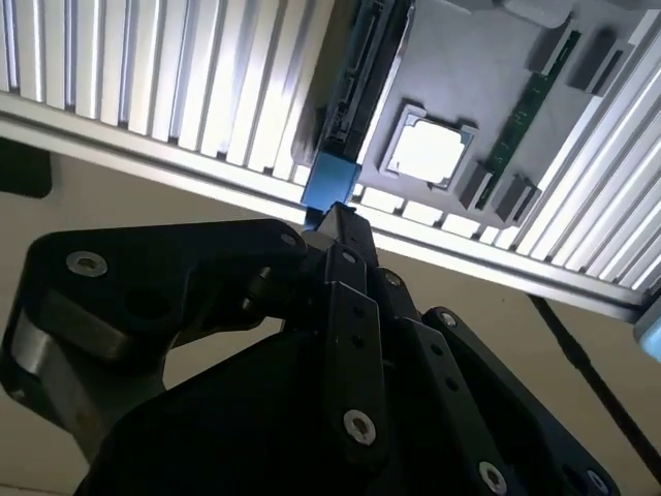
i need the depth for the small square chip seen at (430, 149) 31.5 cm
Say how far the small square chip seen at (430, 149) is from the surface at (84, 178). 121.6 cm
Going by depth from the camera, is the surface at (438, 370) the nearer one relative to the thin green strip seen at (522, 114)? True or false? true
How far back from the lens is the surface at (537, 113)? 28.8 cm
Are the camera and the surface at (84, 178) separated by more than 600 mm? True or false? true
